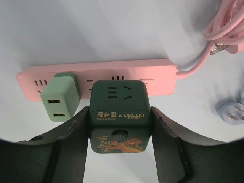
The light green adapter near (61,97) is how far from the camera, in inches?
6.4in
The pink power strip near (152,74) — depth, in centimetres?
19.6cm
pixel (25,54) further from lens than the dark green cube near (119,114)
yes
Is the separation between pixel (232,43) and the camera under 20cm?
yes
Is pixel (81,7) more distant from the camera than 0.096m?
yes
